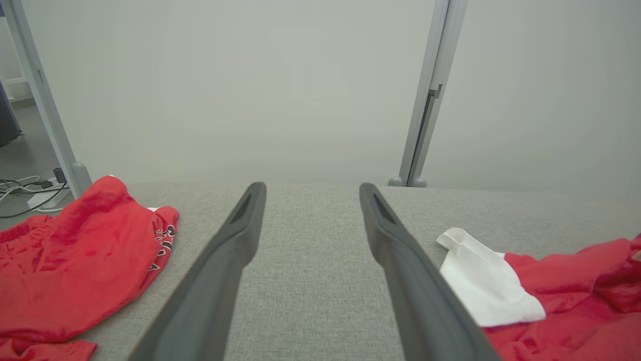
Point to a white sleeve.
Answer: [481, 280]
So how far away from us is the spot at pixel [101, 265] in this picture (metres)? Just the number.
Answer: 0.219
